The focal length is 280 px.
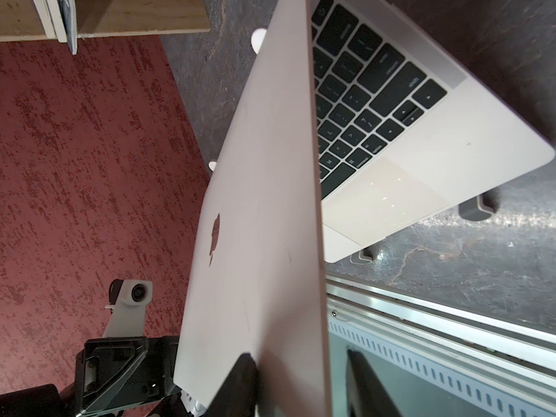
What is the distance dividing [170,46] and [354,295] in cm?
64.9

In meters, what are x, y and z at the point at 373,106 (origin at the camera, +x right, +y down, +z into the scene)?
(0.073, -0.071, 0.205)

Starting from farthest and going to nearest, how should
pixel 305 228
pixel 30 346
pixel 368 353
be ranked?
1. pixel 30 346
2. pixel 368 353
3. pixel 305 228

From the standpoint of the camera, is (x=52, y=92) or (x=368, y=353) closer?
(x=368, y=353)

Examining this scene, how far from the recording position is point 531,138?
0.181 m

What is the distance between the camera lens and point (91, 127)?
26.87 inches

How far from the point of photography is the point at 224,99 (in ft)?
1.840

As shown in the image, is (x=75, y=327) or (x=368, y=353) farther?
(x=75, y=327)

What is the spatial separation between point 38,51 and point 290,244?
32.15 inches

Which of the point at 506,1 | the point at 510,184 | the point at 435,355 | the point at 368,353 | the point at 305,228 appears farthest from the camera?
the point at 368,353

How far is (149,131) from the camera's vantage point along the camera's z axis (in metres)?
0.747

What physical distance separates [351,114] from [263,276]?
155mm

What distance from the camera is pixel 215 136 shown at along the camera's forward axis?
65.2cm

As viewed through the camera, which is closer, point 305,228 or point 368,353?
point 305,228

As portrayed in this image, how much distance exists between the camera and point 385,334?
0.413 m

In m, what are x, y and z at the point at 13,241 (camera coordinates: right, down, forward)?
(-0.545, 0.063, 0.614)

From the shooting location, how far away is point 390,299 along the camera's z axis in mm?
386

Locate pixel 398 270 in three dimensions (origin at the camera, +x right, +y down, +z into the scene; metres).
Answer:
(0.161, 0.077, 0.355)

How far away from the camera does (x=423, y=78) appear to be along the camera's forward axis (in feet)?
0.581

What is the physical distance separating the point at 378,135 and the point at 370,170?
1.54 inches

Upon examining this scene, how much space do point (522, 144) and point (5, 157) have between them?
33.27 inches

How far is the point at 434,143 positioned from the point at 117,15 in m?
0.472

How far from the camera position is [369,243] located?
0.355 meters
